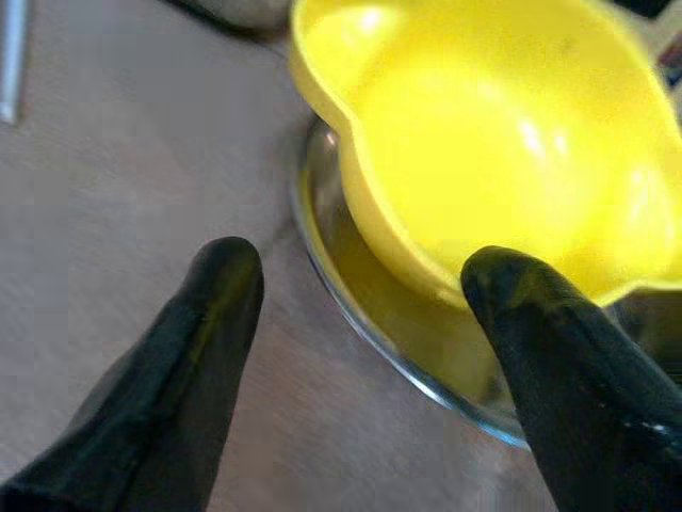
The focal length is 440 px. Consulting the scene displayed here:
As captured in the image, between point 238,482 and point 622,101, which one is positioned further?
point 622,101

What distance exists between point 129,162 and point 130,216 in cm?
2.6

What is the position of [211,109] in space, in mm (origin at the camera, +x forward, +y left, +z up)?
(191, 58, 65)

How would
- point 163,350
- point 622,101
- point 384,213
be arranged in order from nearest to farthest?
point 163,350, point 384,213, point 622,101

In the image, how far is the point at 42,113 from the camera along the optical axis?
165 mm

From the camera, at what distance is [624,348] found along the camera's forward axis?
0.204 feet

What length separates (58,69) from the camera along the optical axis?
0.18 metres

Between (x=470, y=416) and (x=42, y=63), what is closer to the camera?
(x=470, y=416)

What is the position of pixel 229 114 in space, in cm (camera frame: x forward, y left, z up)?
(19.2, 5.0, 6.3)

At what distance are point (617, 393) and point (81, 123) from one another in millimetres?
191

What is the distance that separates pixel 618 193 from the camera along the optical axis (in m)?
0.17

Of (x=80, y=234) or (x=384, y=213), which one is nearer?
(x=384, y=213)

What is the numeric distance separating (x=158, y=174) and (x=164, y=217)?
21 millimetres

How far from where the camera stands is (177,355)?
0.202 ft

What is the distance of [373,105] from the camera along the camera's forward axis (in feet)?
0.54

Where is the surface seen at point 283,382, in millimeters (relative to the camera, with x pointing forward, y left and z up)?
(129, 17, -38)

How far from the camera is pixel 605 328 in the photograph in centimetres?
6.6

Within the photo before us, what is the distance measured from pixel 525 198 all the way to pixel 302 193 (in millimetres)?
95

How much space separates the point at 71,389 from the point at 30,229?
2.25 inches

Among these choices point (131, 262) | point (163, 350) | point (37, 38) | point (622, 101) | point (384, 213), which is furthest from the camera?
point (37, 38)

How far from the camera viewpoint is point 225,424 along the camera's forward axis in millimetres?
75

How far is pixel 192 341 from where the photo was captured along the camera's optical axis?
0.06 meters

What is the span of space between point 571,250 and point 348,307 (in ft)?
0.33
